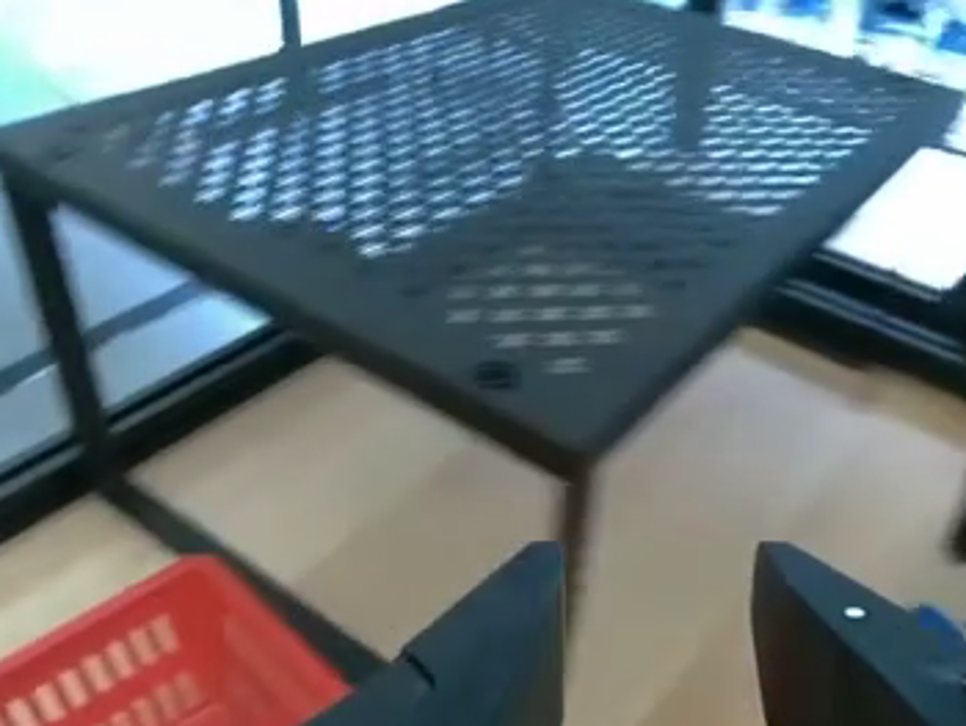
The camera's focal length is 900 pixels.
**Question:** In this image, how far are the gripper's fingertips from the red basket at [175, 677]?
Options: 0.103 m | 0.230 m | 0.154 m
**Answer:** 0.230 m

